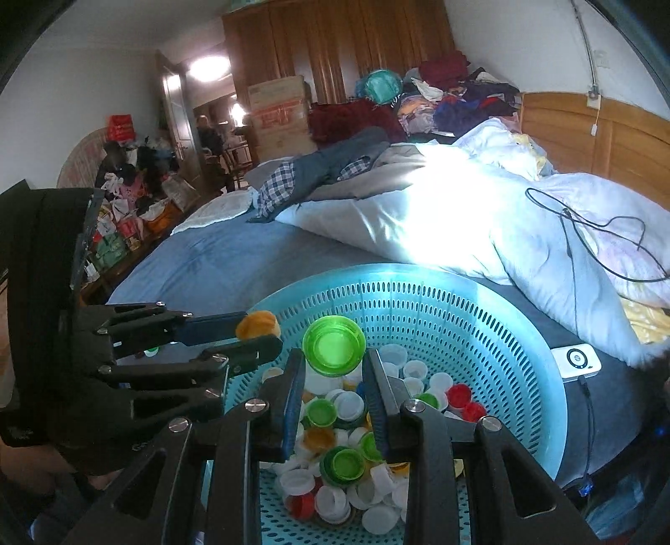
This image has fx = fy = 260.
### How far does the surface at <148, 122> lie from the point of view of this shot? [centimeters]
Around 155.2cm.

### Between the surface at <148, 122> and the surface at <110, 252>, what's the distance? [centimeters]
Just about 140.1cm.

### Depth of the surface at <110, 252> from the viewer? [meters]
The surface at <110, 252> sits about 1.161m away.

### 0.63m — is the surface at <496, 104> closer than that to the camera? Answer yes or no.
No.

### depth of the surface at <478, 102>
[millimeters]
The camera is 1034mm from the surface at <478, 102>.

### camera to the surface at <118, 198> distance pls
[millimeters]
The camera is 1232mm from the surface at <118, 198>.

